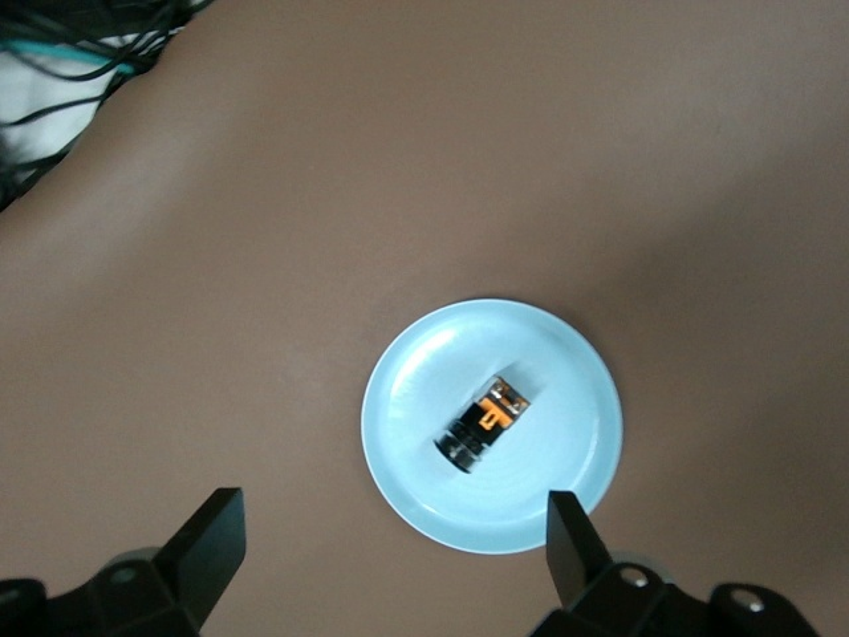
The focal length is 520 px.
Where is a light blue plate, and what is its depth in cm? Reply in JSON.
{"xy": [564, 445], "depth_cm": 37.0}
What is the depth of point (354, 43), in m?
0.382
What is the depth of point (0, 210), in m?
0.421
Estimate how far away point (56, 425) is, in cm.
42.8
